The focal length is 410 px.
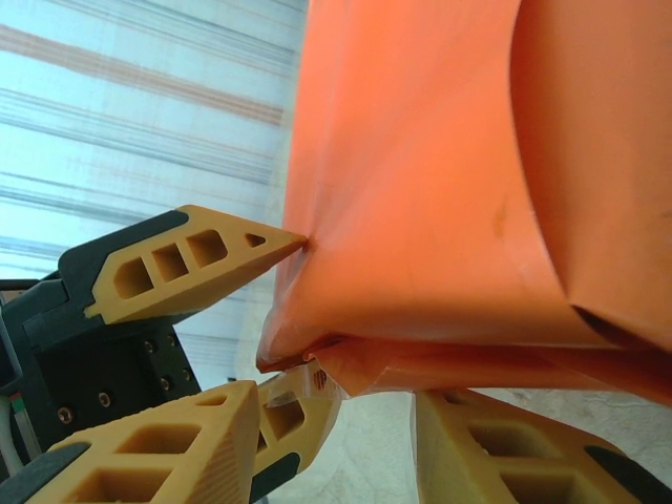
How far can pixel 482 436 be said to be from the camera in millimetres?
72

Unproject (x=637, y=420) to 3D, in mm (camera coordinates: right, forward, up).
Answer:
(74, 99, -41)

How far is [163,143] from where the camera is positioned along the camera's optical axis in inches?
26.43

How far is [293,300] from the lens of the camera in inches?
4.49

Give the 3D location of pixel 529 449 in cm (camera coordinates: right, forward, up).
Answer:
(3.3, 7.0, -3.4)

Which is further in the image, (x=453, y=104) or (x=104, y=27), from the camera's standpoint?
(x=104, y=27)

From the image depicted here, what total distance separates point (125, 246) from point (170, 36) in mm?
666

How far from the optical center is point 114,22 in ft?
2.076

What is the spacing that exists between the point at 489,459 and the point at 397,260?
3.3cm

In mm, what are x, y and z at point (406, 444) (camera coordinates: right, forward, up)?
(33, 188, -89)

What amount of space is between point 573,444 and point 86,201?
0.725 metres

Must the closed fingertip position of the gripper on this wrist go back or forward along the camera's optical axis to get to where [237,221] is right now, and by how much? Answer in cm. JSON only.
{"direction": "forward", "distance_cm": 3.7}

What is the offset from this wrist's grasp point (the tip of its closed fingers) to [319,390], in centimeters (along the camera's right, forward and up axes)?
(-0.5, 2.7, -0.7)

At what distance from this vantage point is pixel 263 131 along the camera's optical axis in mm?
718

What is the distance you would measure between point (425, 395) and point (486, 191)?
0.049 meters

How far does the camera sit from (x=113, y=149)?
0.649 m

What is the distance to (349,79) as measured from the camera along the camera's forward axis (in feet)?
0.389

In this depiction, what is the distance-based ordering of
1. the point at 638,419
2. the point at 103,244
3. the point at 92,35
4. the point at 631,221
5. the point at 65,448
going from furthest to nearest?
1. the point at 92,35
2. the point at 103,244
3. the point at 638,419
4. the point at 65,448
5. the point at 631,221

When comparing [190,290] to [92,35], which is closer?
[190,290]

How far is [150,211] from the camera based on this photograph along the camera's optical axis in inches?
26.58

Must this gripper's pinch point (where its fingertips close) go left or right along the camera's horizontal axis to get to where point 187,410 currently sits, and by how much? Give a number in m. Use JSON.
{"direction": "left", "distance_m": 0.028}

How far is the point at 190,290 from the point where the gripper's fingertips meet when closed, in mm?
58

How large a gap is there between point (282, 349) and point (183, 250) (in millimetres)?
43

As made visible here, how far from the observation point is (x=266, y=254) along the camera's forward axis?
0.421 ft

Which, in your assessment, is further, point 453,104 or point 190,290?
point 190,290

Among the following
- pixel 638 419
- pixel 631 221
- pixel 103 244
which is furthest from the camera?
pixel 103 244

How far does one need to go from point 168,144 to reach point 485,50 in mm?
698
